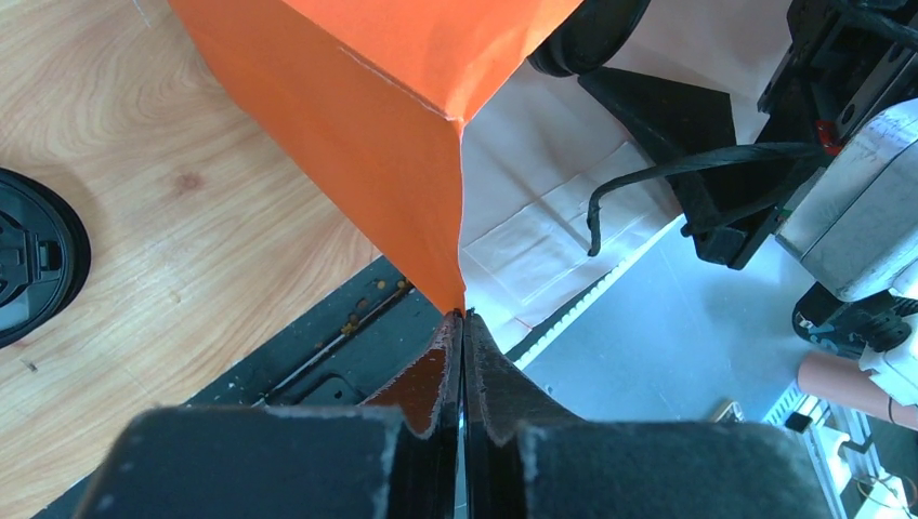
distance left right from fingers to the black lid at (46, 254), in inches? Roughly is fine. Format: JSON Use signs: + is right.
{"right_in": -8}
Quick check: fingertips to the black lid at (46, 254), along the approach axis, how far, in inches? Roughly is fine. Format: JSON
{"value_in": 3}
